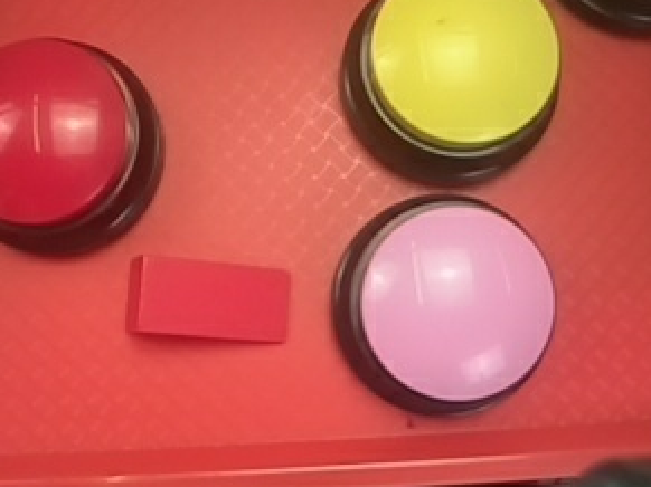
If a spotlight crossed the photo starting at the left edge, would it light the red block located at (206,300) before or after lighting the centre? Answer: before
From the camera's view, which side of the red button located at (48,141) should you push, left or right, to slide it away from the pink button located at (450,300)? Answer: right
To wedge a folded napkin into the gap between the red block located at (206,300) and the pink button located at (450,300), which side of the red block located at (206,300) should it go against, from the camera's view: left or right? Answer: right
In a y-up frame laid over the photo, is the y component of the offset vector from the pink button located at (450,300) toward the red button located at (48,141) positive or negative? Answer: positive
